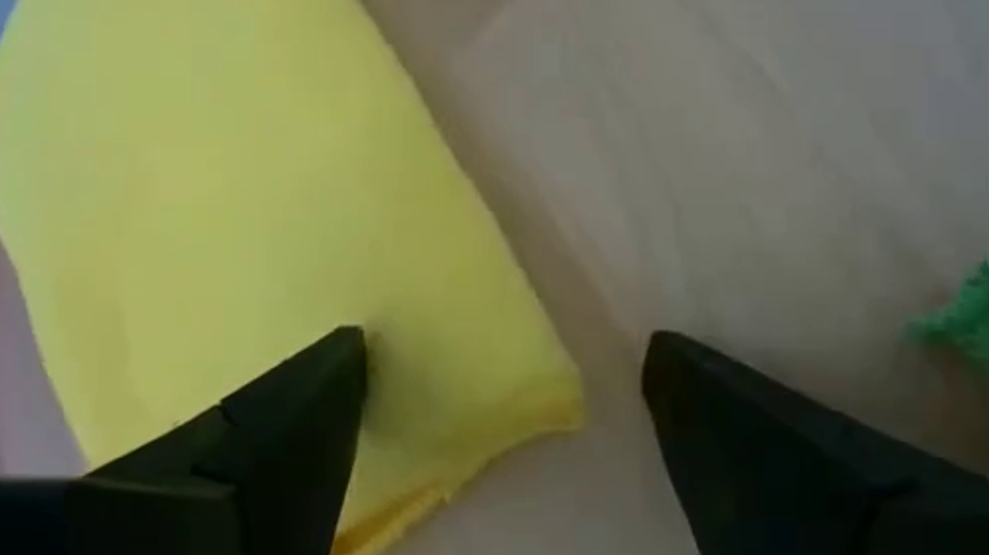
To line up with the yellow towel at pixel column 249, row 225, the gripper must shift left.
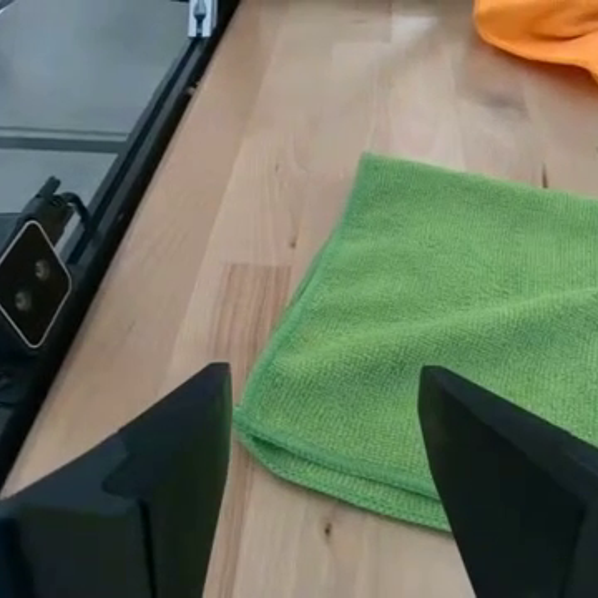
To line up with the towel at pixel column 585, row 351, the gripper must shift right.
